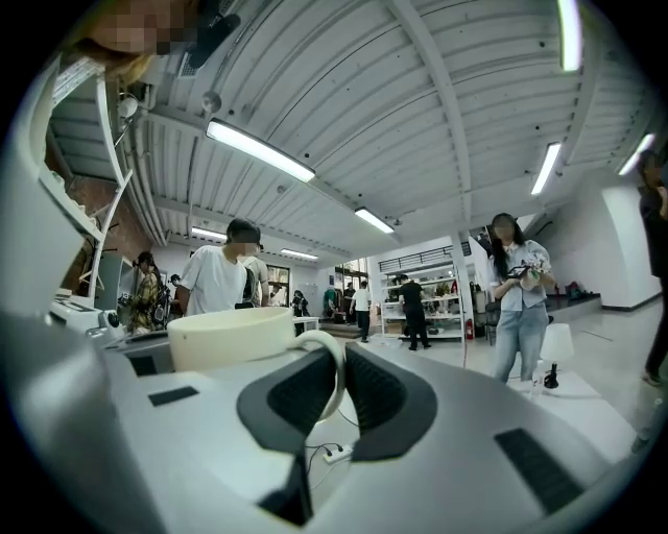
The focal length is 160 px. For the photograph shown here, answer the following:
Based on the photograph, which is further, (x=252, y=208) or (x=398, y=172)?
(x=252, y=208)

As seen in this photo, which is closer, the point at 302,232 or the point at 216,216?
the point at 216,216

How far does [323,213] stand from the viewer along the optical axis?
3.191 metres

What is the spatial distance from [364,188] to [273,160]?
1.570 m

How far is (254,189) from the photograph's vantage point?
2.320m

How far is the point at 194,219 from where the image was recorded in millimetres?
2777

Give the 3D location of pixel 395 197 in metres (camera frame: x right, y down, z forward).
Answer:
(1.095, -1.272, 2.724)

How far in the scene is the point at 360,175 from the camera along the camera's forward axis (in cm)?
220.3

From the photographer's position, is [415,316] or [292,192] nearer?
[292,192]

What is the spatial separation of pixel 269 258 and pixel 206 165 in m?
4.102

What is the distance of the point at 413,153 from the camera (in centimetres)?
175.5

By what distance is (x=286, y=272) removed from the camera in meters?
5.951

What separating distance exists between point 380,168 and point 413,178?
2.083 ft

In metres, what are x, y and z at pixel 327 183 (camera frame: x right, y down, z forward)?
(-0.151, -1.317, 2.346)

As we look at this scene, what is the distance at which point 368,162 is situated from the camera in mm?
1954

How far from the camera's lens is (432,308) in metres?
3.612

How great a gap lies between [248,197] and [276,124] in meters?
1.522
